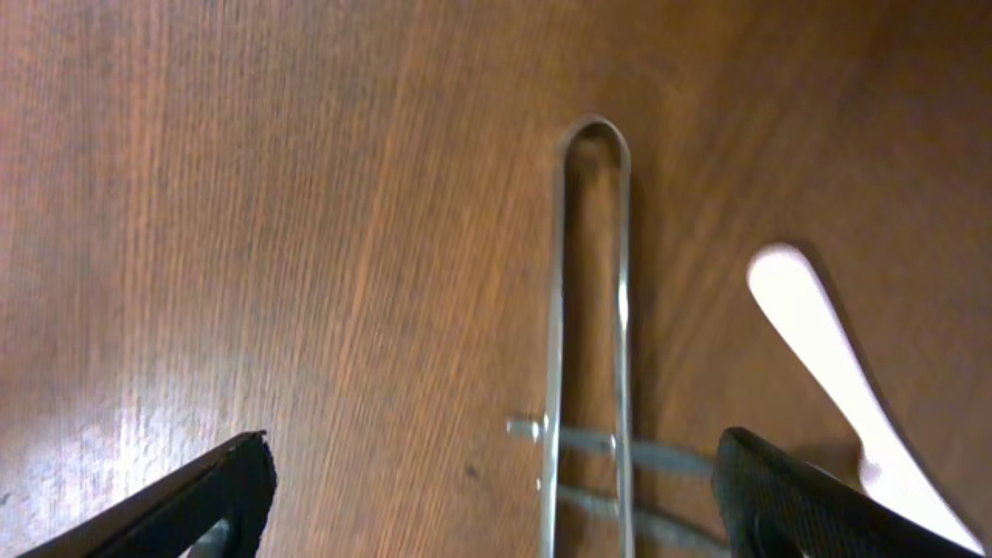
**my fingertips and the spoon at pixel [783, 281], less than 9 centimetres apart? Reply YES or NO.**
NO.

